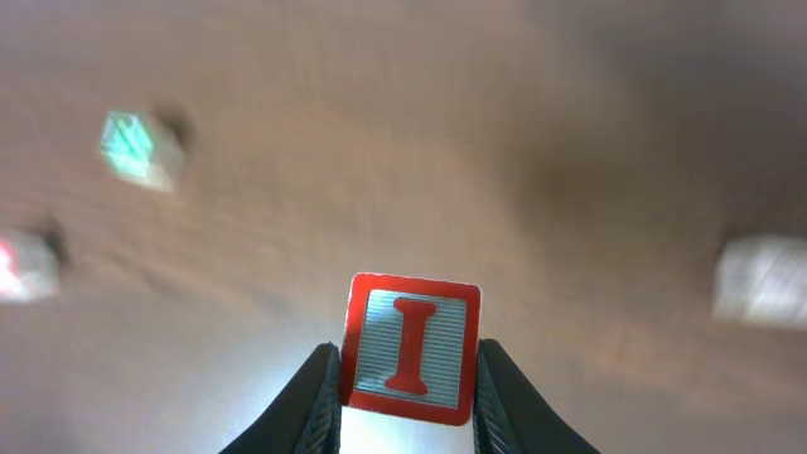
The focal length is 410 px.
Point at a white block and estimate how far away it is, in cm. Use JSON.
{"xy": [760, 288], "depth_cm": 20.3}
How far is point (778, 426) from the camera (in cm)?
21.3
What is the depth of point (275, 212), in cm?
27.7
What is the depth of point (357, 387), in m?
0.089
